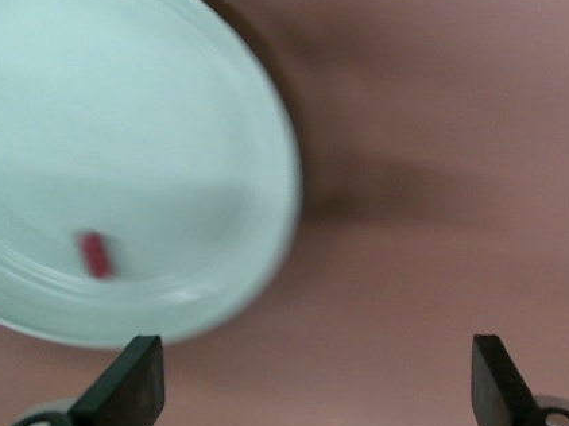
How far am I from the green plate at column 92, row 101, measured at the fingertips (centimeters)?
15.5
